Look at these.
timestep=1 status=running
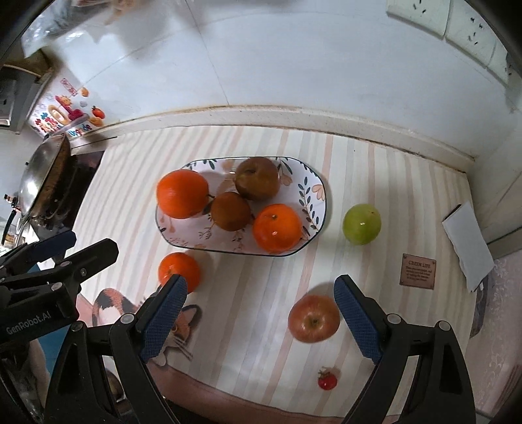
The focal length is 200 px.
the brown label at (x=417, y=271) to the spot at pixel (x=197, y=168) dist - 408 millimeters.
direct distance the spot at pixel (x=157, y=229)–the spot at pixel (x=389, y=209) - 402 millimeters.
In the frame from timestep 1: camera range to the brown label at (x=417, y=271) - 234 millimeters.
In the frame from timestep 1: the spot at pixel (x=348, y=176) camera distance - 307 millimeters.
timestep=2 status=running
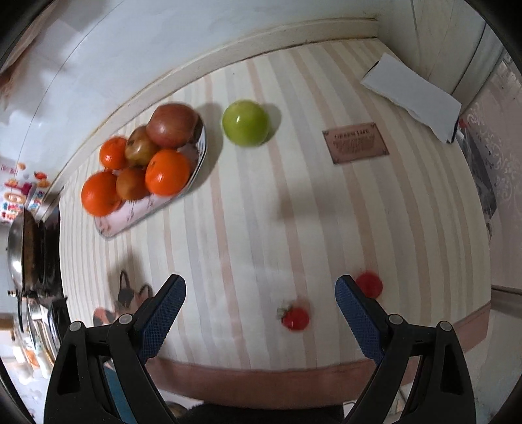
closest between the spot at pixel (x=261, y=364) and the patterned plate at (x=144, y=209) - The spot at pixel (x=261, y=364).
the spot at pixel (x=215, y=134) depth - 263 millimeters.
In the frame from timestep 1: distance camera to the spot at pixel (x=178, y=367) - 246 millimeters.
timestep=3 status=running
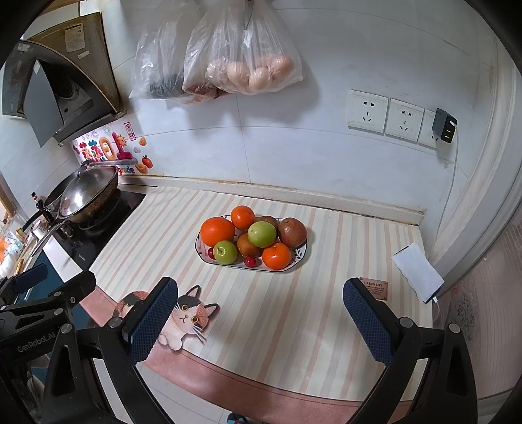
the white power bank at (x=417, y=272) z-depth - 368 millimeters.
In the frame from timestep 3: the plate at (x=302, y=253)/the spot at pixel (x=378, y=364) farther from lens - The plate at (x=302, y=253).
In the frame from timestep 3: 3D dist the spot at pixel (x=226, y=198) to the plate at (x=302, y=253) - 322 millimeters.
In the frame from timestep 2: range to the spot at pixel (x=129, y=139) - 235 millimeters.
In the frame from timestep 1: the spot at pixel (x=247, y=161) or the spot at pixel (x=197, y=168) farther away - The spot at pixel (x=197, y=168).
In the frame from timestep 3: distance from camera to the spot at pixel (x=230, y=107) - 449 millimeters.
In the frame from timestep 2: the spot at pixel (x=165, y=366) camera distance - 234 millimeters.
